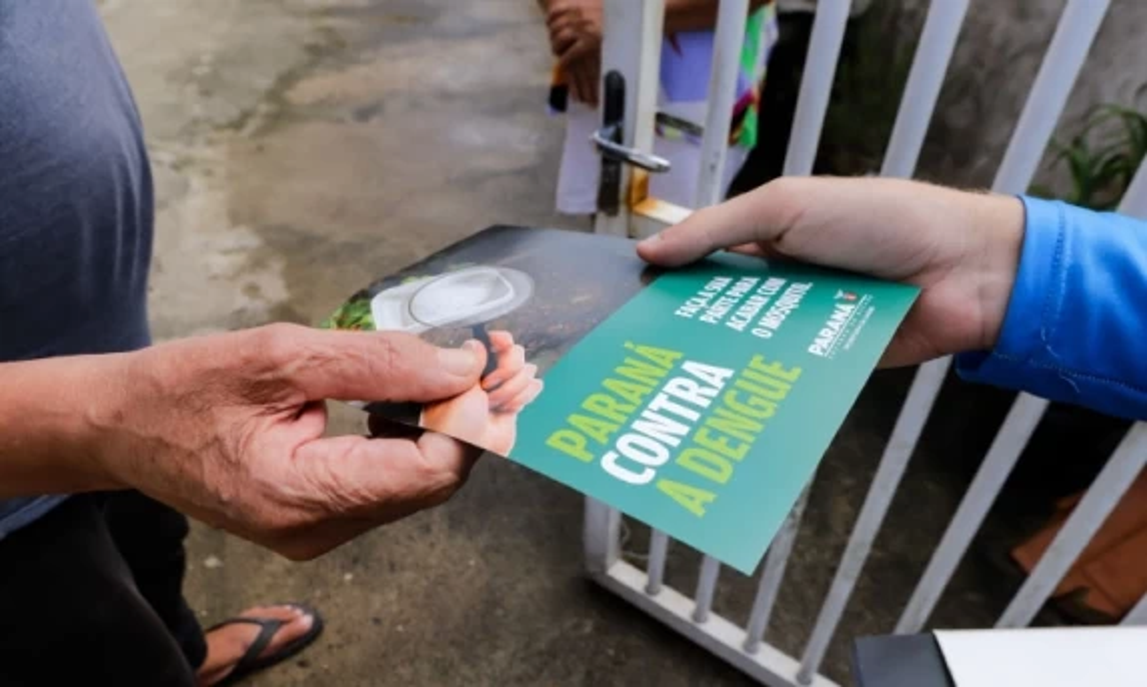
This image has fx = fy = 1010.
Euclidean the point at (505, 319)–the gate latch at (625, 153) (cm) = 48.2
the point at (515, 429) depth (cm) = 69.0
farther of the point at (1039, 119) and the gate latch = gate latch
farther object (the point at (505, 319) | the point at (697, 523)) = point at (505, 319)
